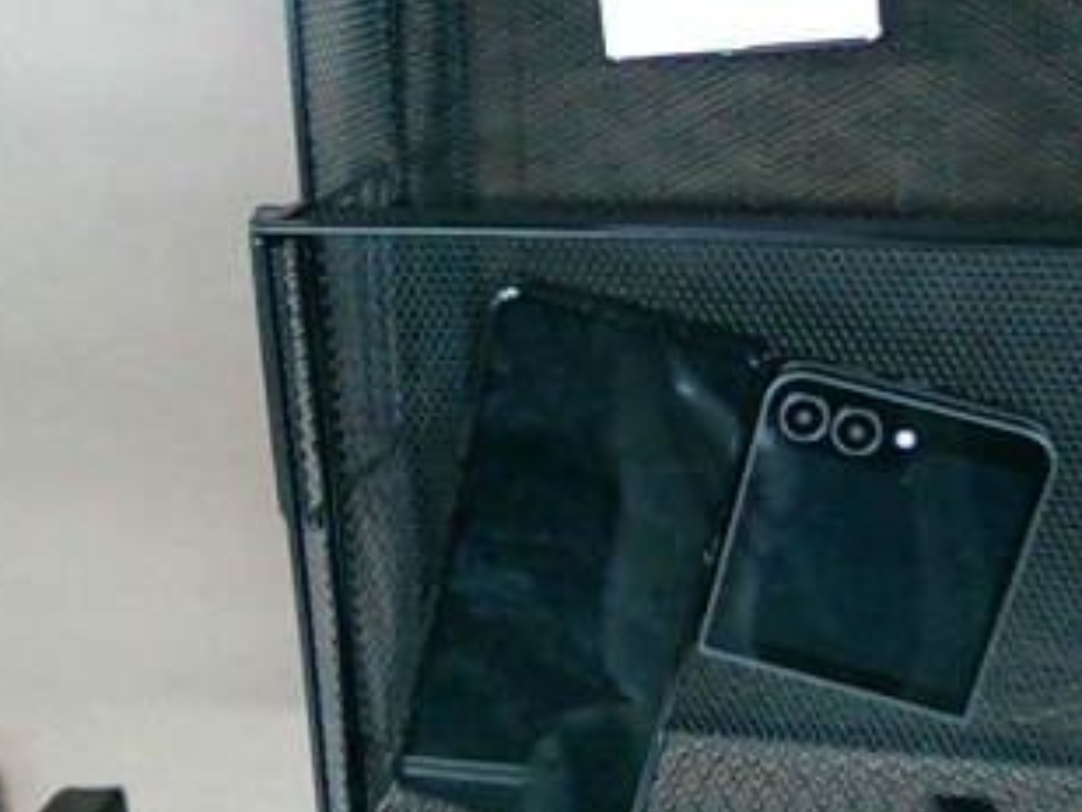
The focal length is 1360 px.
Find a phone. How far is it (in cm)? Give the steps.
Position in the image: (887, 505)
Edges: (735, 498), (1016, 574)
Span in the image = sqrt((1016 - 735)^2 + (574 - 498)^2) = 291 px
Actual span ≈ 7.2 cm
Distance from the camera = focal length * actual span / span in the image = 1360 * 7.2 / 291 = 33.6 cm
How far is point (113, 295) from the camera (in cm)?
51.1
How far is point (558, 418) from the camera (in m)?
0.35
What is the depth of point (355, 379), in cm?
38.0
